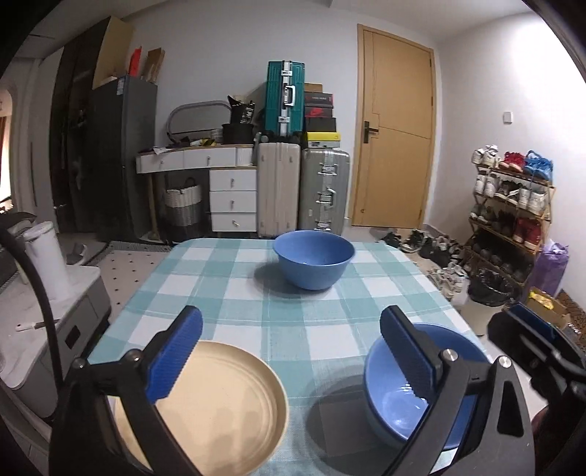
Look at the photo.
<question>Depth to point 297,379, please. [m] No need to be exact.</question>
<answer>It's 0.26 meters away.</answer>
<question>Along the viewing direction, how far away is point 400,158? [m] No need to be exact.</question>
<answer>About 1.96 meters.</answer>
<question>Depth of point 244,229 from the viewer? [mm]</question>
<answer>About 1681 millimeters.</answer>
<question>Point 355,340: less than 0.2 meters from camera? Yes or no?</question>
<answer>no</answer>
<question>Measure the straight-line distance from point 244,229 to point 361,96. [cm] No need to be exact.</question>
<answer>They're about 162 centimeters apart.</answer>
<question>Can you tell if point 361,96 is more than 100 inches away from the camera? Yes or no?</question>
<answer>no</answer>
